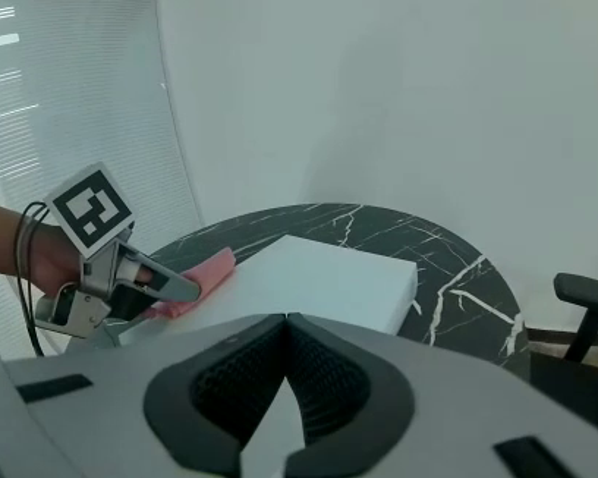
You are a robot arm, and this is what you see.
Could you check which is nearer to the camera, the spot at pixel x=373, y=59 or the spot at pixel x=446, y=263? the spot at pixel x=446, y=263
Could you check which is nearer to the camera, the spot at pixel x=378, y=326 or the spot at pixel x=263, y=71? the spot at pixel x=378, y=326
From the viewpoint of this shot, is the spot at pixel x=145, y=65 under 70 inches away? yes
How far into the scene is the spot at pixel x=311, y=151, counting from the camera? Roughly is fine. 34 inches
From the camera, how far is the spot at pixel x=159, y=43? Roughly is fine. 34 inches
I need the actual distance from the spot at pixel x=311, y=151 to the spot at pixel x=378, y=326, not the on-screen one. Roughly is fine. 31 inches
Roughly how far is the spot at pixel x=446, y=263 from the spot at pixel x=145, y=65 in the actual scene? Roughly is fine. 63 inches
